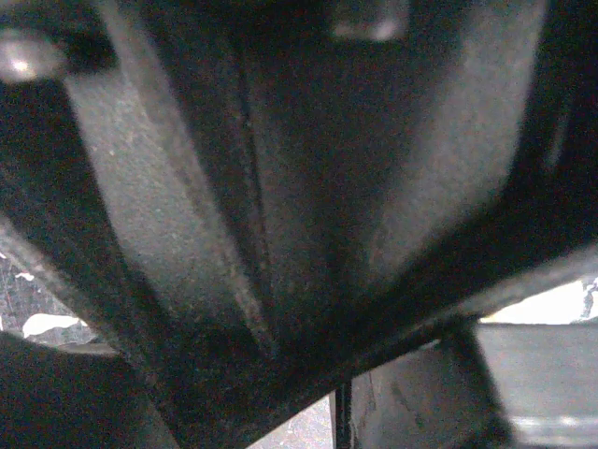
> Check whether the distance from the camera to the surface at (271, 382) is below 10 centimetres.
yes
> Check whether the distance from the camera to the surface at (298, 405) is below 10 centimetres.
yes
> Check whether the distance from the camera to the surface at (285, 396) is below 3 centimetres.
no
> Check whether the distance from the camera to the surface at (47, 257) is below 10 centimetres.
yes
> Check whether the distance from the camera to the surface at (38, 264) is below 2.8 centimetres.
no
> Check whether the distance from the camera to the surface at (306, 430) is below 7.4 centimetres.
no
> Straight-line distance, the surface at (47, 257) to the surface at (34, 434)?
They're about 2.0 centimetres apart.
